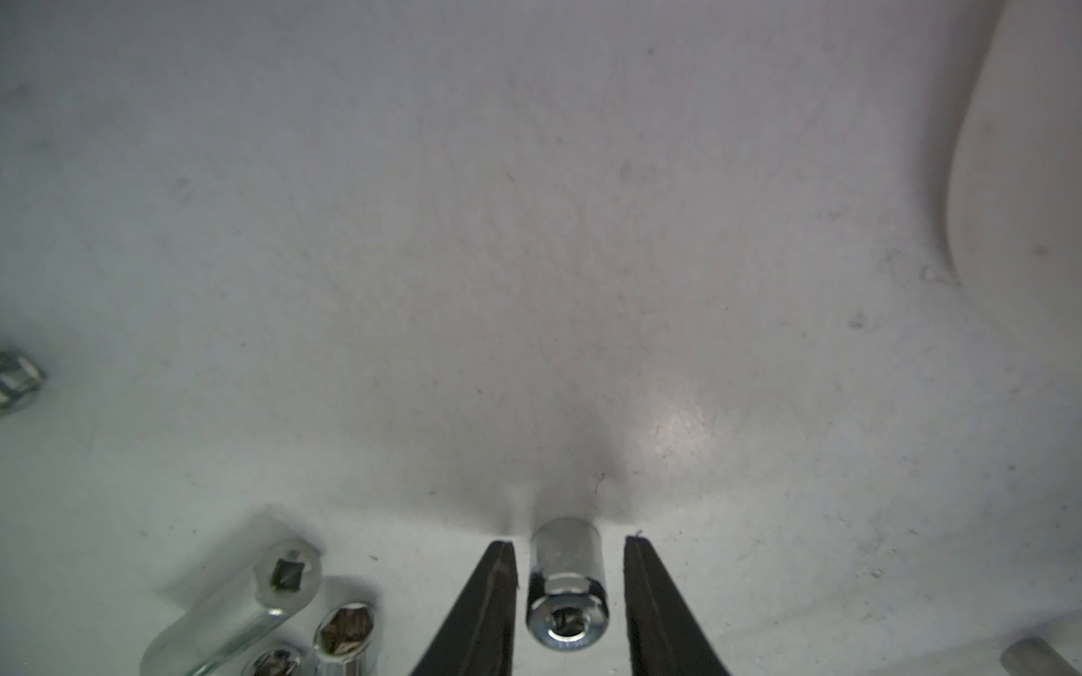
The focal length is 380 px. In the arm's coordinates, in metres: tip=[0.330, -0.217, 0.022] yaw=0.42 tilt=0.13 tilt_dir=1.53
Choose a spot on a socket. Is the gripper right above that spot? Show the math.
Socket: pixel (566, 586)
Where the gripper would land: (555, 552)
Gap right in the picture ≈ 0.002 m
Gap up in the picture ≈ 0.000 m
Picture right, in the arm's axes = (cos(yaw), sin(yaw)) = (cos(0.42), sin(0.42)) = (0.913, 0.408)
Picture up, in the arm's axes = (-sin(yaw), cos(yaw)) = (-0.408, 0.913)
Move = gap right × picture right + gap up × picture up = 0.002 × (0.913, 0.408) + 0.000 × (-0.408, 0.913) = (0.002, 0.001) m
New position = tip + move = (0.330, -0.217) + (0.002, 0.001) = (0.332, -0.216) m
Distance to move = √(0.002² + 0.001²) = 0.002 m
Lined up (within 0.02 m)? 0.002 < 0.02, so yes
